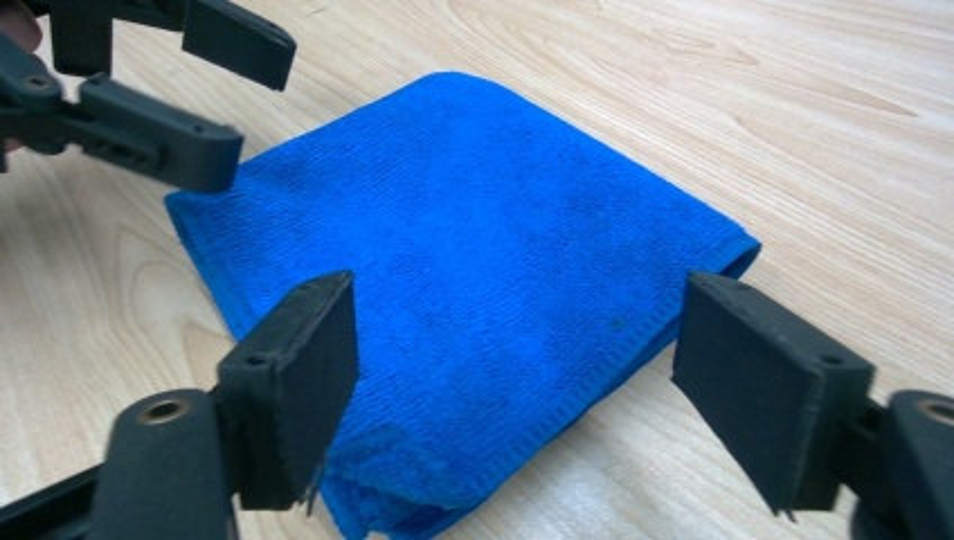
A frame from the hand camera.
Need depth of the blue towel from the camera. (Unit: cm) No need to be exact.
16 cm
